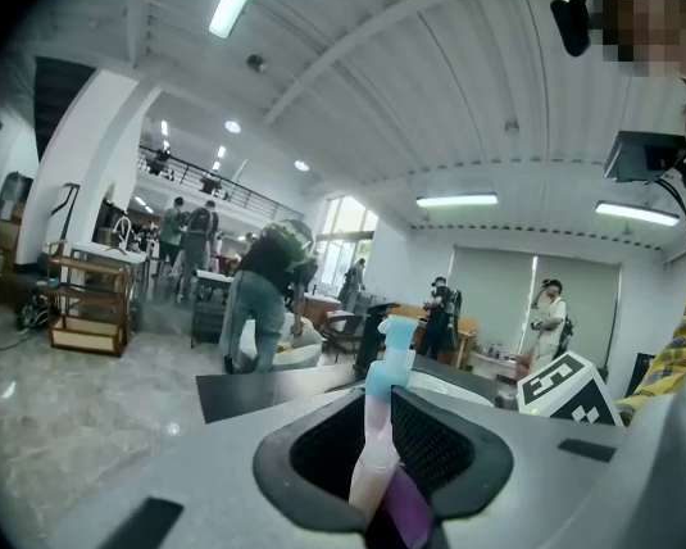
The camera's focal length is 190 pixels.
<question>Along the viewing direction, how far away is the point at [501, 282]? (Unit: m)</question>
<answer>Close to 3.14 m.</answer>
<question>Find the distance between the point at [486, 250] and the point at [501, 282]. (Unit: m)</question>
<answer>I get 0.78 m.</answer>
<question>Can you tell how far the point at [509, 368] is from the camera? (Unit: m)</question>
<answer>Around 2.34 m.</answer>
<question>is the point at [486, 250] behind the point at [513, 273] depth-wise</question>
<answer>Yes.</answer>
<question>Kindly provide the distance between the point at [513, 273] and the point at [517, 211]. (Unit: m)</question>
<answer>Roughly 1.31 m in a straight line.</answer>
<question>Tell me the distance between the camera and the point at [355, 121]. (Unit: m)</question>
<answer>Maybe 2.08 m.</answer>
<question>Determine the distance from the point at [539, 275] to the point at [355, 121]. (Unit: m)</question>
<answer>About 4.06 m.</answer>
